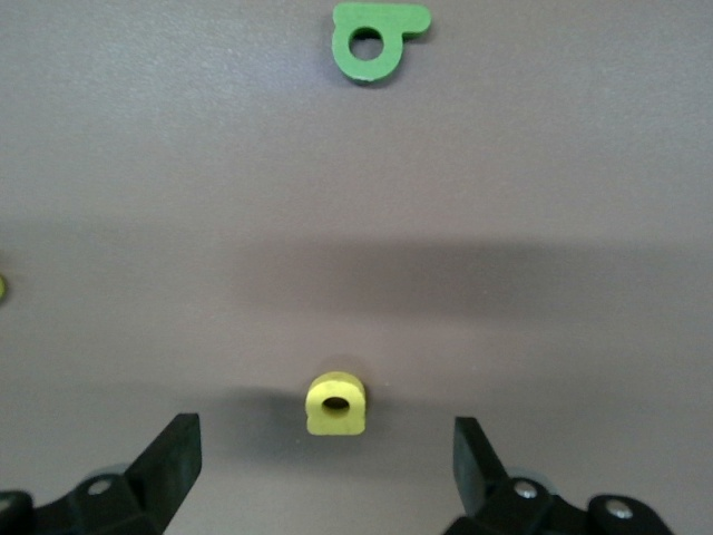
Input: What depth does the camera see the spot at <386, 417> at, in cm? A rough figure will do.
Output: Close to 19 cm.
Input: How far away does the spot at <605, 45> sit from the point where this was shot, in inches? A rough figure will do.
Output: Approximately 6 in.
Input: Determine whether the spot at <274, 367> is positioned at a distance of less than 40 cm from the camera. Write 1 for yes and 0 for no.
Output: 1
